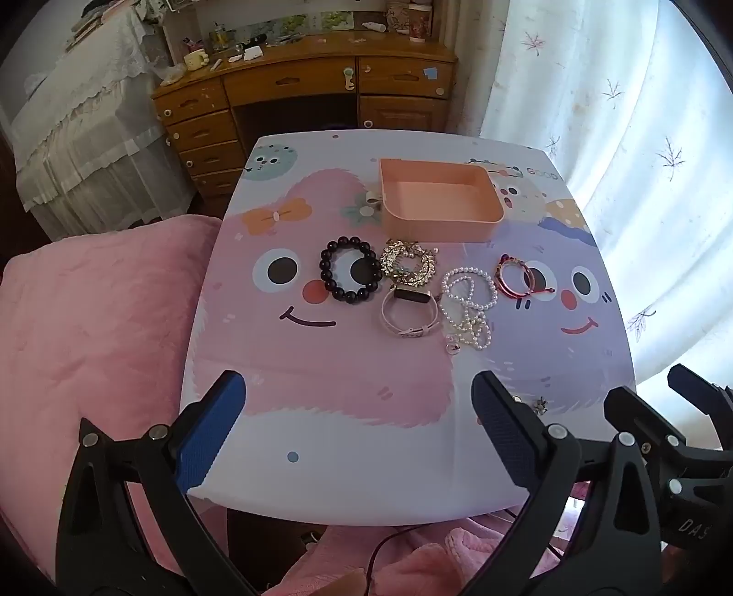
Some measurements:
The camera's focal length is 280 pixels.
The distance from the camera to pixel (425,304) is 343 mm.
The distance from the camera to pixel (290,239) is 395 mm.
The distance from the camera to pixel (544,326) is 322 mm.
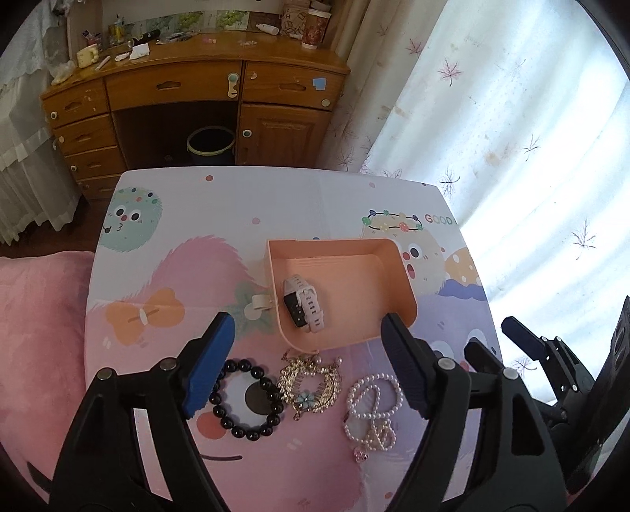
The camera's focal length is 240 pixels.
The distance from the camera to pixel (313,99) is 731 mm.
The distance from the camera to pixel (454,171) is 455 mm.
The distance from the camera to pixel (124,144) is 705 mm.
